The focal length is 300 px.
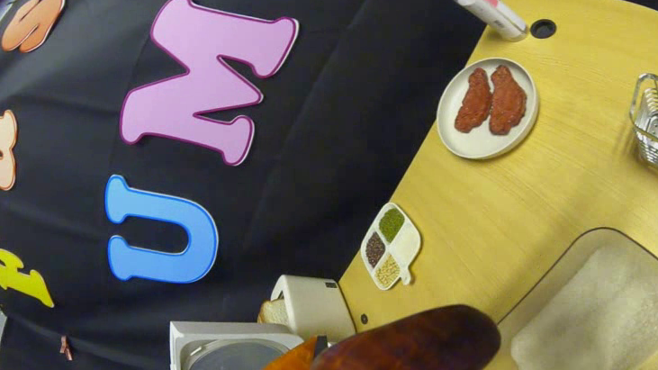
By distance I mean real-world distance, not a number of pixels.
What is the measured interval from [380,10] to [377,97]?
0.24 metres

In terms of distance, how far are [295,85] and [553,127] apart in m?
0.47

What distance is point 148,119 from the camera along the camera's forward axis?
19.23 inches

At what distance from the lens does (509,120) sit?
382 millimetres

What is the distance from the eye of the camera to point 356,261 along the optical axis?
693mm

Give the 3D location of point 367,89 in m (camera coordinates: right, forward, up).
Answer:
(0.082, 0.592, 0.237)

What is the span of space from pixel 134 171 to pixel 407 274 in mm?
618

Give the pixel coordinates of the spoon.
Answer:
[403,365]

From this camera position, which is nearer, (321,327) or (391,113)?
(321,327)

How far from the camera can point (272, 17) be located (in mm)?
477

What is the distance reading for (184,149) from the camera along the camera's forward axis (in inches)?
21.30

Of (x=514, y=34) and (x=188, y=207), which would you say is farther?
(x=188, y=207)

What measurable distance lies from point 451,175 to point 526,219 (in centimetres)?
18.1

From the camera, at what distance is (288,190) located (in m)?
0.64

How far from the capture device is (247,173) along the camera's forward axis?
0.60 meters

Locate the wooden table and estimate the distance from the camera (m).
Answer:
[527,214], 0.337 m

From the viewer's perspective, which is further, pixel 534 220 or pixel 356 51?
pixel 356 51

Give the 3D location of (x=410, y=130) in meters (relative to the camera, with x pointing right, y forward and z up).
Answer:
(0.193, 0.659, 0.149)

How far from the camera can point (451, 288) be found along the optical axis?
421mm
